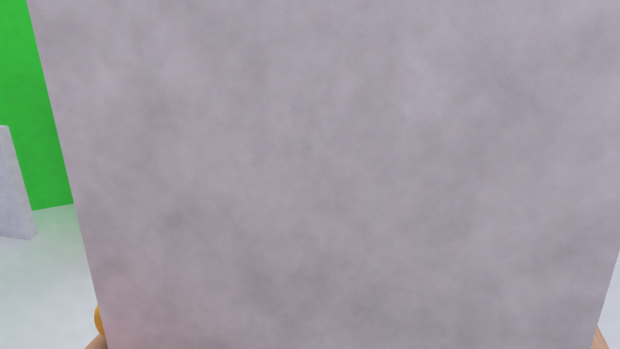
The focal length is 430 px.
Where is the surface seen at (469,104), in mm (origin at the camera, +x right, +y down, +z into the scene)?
(104, -46, 278)

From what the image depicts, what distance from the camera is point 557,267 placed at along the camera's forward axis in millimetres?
316

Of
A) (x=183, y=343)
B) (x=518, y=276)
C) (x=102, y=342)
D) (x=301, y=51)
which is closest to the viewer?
(x=301, y=51)

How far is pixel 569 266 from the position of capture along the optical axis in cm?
31.5

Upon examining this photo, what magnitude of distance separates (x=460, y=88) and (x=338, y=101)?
79mm

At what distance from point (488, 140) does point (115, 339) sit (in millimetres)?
353

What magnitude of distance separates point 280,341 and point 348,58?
242mm

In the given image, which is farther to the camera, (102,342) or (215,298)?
(102,342)

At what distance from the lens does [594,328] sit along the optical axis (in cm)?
33.2

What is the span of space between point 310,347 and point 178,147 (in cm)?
20.2

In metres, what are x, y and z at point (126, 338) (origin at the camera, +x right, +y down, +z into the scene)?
(-0.164, 0.146, 0.382)

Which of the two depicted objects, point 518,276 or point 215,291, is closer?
point 518,276

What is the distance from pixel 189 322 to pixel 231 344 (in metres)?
0.041

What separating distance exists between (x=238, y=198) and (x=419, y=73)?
15.6 centimetres

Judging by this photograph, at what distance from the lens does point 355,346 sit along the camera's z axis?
1.185 ft

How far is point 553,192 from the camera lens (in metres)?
0.295

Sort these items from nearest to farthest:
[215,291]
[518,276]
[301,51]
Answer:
1. [301,51]
2. [518,276]
3. [215,291]

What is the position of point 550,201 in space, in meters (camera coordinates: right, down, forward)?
(0.168, 0.019, 0.298)

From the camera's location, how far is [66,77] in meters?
0.298

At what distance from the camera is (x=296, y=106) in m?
0.290

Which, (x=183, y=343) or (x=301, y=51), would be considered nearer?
(x=301, y=51)

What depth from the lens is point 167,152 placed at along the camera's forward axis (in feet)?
1.022

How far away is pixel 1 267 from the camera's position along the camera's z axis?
2385 mm
